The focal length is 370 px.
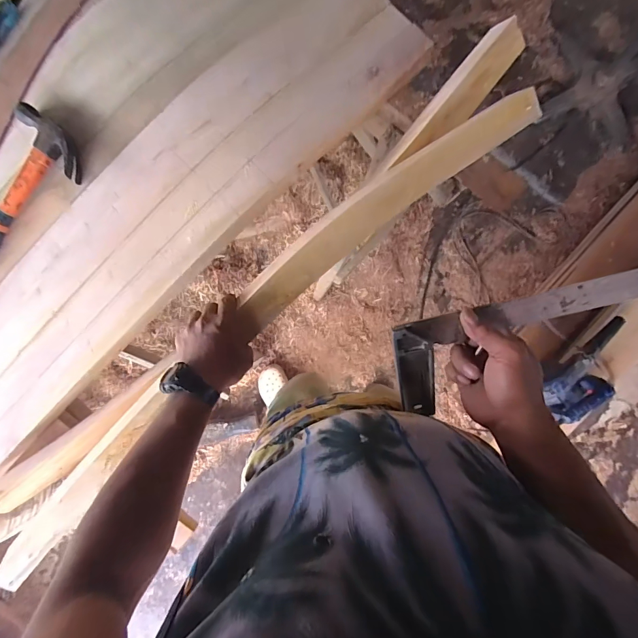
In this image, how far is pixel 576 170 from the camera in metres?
1.67

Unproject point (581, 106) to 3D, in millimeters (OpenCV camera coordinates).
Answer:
(1089, -872, 1697)

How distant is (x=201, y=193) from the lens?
1.872ft

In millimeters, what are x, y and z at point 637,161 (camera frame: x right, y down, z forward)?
(1343, -651, 1716)

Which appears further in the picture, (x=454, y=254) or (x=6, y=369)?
(x=454, y=254)

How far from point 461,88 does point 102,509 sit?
0.74 metres

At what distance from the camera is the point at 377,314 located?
1.52 m

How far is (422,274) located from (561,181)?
70.6 cm

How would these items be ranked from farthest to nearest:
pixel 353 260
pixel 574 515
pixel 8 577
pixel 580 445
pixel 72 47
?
1. pixel 580 445
2. pixel 353 260
3. pixel 72 47
4. pixel 8 577
5. pixel 574 515

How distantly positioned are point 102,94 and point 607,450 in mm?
1897

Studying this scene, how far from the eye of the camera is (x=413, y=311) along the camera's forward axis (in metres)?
1.53

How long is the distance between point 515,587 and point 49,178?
2.399 ft

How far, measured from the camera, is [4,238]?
560mm

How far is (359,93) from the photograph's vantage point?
2.084 ft

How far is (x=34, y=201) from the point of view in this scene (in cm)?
56.3

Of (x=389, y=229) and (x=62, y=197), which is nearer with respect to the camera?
(x=62, y=197)

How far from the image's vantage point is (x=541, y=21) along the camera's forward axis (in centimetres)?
172.1

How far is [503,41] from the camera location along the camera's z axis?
2.045ft

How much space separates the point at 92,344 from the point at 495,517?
57.3 cm

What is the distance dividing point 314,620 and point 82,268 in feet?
1.90

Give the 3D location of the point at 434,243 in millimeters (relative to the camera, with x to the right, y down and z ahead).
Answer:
(463, -294, 1563)

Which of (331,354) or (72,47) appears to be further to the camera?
(331,354)

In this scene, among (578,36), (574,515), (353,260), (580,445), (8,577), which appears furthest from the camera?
(578,36)
